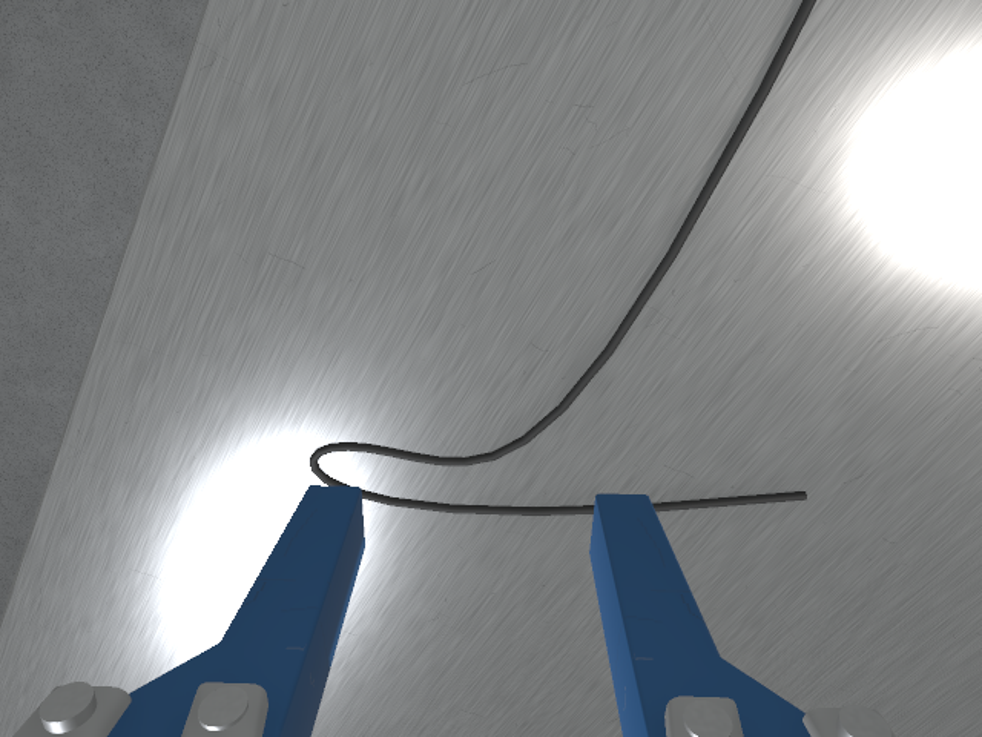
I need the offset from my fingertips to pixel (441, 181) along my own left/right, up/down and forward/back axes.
left by 1.6 centimeters / up by 3.2 centimeters / forward by 13.6 centimeters
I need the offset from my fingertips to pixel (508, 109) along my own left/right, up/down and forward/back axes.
right by 0.6 centimeters / up by 5.4 centimeters / forward by 13.5 centimeters
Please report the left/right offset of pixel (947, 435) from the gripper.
right by 17.1 centimeters
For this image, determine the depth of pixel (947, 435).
about 24.8 centimeters
